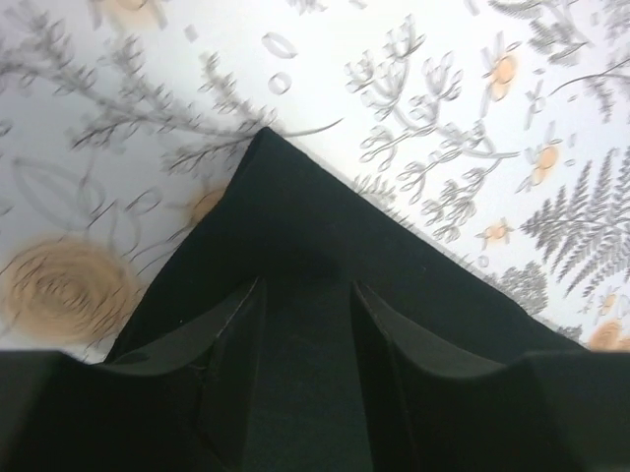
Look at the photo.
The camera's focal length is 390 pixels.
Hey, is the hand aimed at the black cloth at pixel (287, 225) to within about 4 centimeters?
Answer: Yes
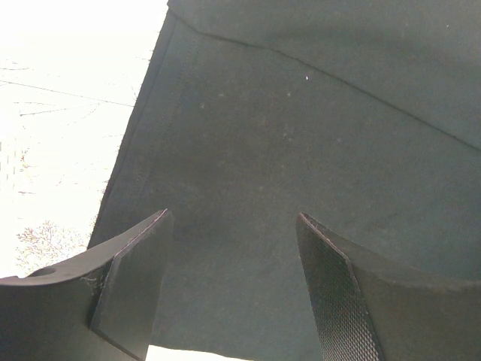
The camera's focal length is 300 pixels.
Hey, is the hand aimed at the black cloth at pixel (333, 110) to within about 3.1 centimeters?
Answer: No
